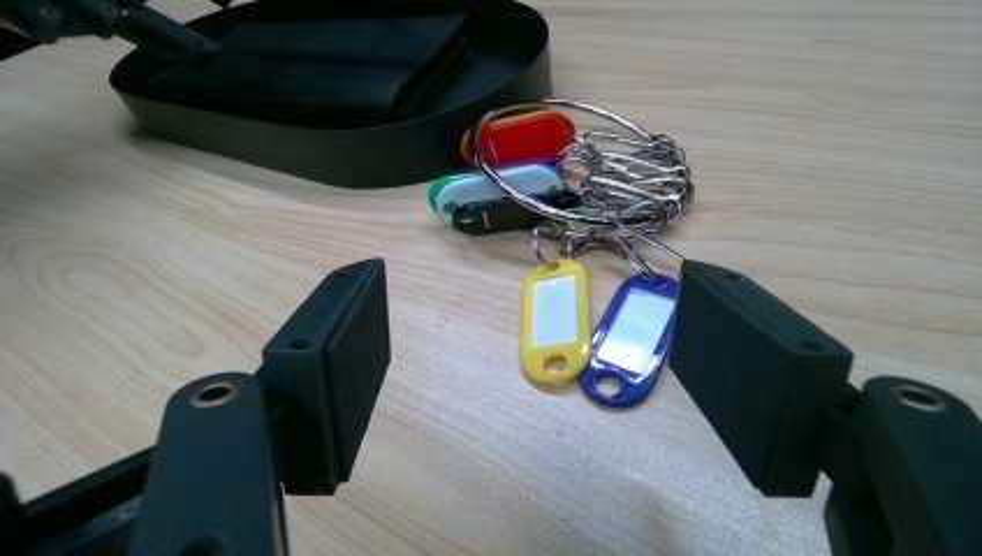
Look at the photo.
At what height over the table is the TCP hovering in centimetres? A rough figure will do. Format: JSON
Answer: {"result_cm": 4}
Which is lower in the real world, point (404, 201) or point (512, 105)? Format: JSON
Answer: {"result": "point (404, 201)"}
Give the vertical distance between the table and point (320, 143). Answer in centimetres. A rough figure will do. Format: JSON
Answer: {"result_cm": 2}
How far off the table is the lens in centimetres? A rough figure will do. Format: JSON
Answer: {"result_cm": 13}
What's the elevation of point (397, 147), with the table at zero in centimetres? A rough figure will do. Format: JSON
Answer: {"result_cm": 2}
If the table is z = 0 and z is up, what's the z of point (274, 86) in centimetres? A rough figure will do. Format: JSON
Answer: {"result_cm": 2}
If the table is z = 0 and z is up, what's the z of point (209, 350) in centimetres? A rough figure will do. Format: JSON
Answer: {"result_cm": 0}
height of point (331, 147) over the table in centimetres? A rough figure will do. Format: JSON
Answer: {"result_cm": 2}
